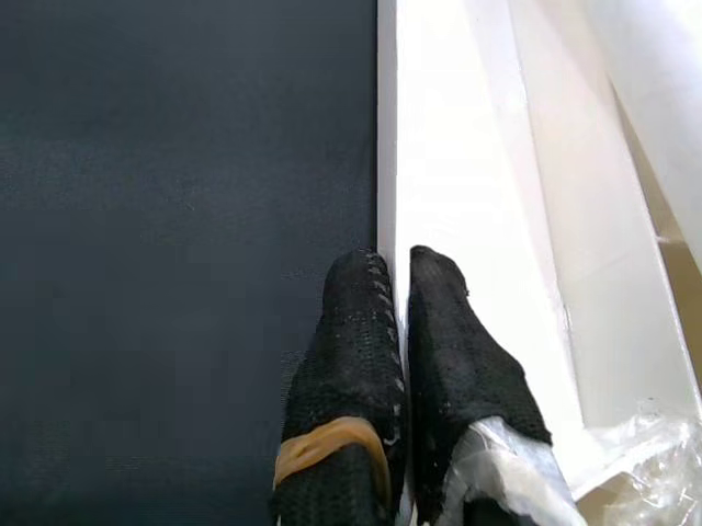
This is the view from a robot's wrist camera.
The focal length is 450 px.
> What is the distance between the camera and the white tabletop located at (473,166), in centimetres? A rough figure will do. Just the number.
16
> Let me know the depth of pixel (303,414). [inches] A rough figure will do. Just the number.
2
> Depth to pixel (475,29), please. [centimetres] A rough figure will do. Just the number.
18
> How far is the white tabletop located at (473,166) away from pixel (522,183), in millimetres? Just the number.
22
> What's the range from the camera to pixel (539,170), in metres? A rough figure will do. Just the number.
0.17
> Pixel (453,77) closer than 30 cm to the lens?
yep
